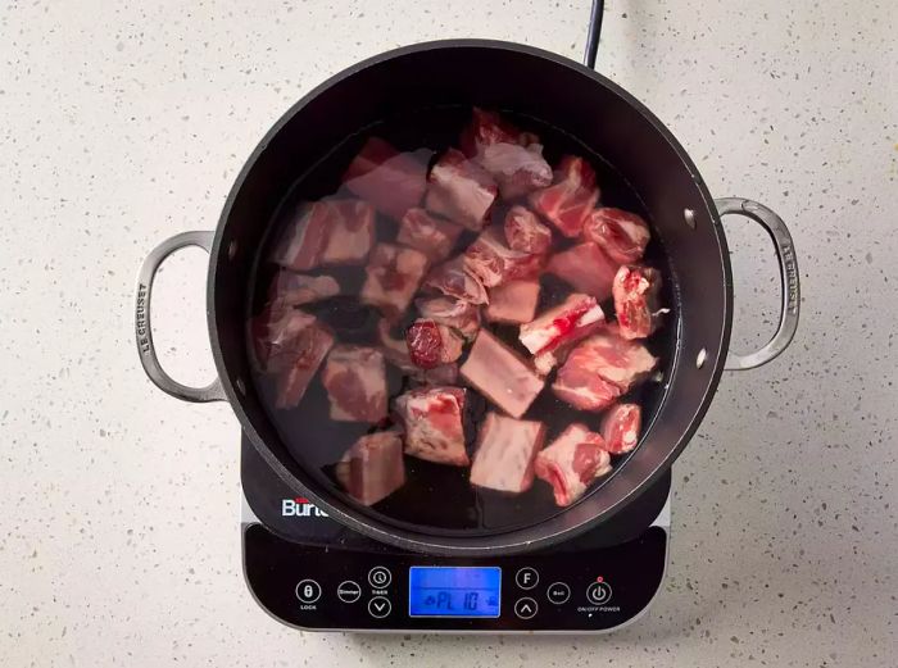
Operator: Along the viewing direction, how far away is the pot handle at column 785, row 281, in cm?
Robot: 92.0 cm
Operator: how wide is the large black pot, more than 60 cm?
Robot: No
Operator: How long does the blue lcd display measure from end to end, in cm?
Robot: 6.3 cm
